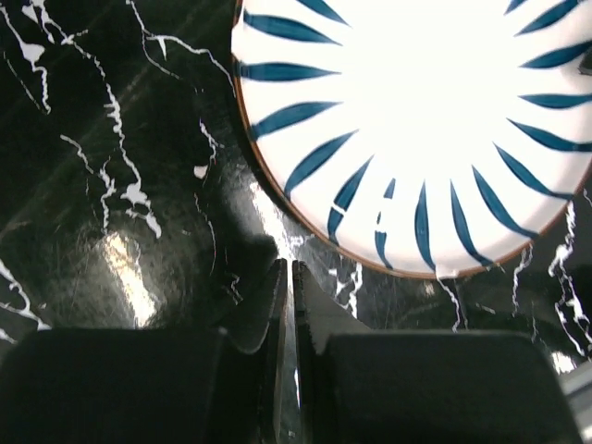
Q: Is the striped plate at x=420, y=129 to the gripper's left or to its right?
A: right
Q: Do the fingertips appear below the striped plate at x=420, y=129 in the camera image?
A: yes
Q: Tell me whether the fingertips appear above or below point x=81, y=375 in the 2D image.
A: above
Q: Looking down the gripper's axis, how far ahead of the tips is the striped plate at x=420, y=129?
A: 7.5 cm
